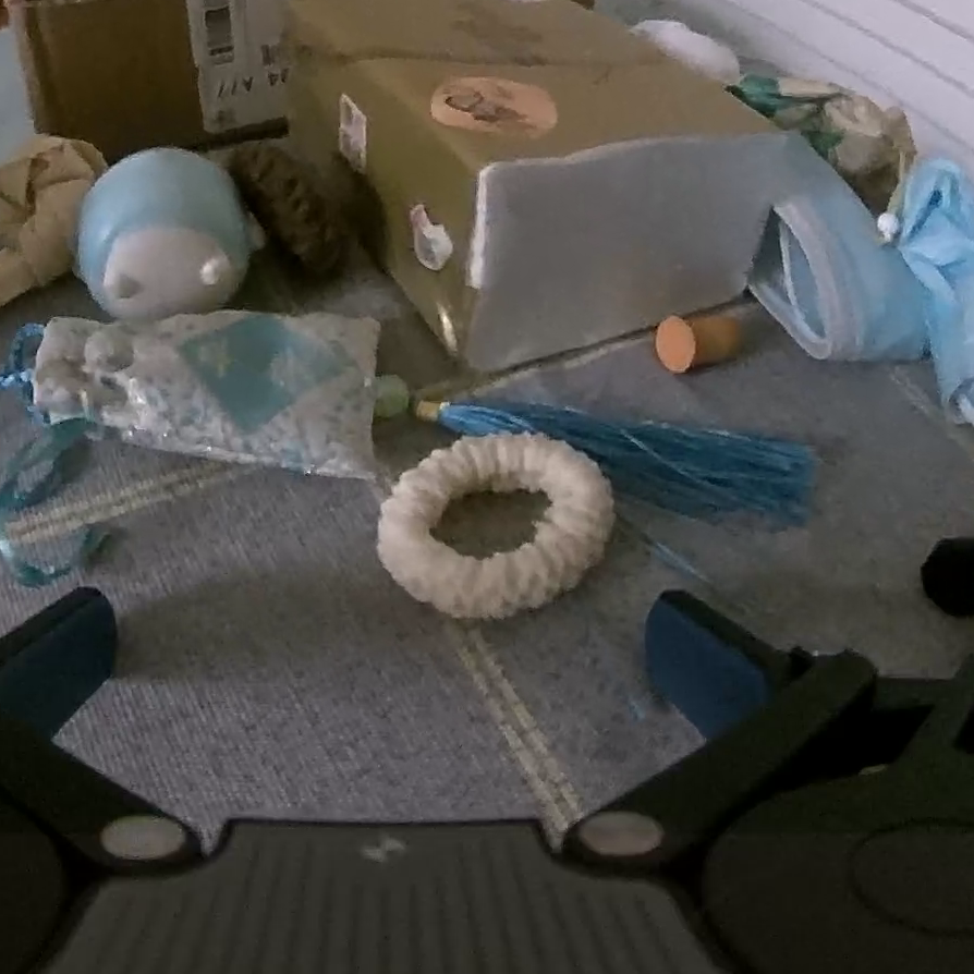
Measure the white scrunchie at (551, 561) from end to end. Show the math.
Real size ≈ 4.6 cm
Edges: (379, 526), (611, 526)
Size in the image = 611 - 379 = 232 px
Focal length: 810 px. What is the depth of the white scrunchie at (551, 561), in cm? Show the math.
Distance = focal length × real size / size in the image = 810 × 4.6 / 232 = 16.1 cm
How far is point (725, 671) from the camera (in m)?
0.11
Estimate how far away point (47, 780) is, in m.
0.07
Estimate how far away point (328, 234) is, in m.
0.20
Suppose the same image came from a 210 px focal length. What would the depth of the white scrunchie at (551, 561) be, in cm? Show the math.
Distance = focal length × real size / size in the image = 210 × 4.6 / 232 = 4.2 cm
